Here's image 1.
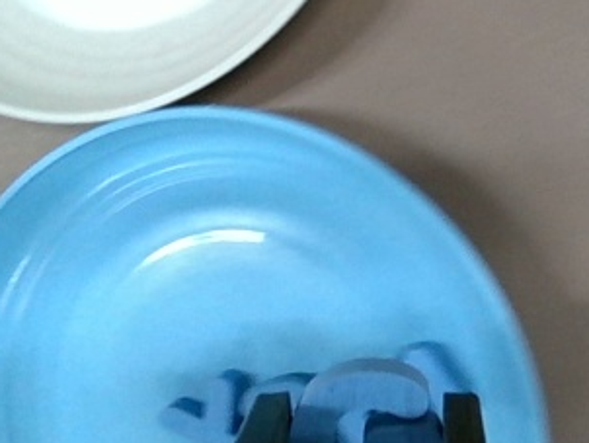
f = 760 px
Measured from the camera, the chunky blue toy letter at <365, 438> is 15.1 cm away.
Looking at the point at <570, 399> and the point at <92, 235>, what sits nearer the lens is the point at <570, 399>.
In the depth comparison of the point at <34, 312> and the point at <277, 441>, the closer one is the point at <277, 441>.
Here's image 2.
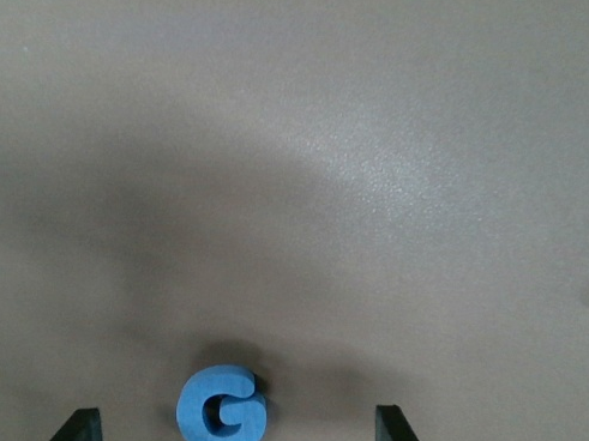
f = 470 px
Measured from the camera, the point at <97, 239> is 15.4 cm away.
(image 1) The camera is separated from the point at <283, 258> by 23.7 cm.
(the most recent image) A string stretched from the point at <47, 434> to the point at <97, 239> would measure 7.5 cm.
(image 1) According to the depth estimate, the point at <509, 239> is 22.0 cm from the camera.
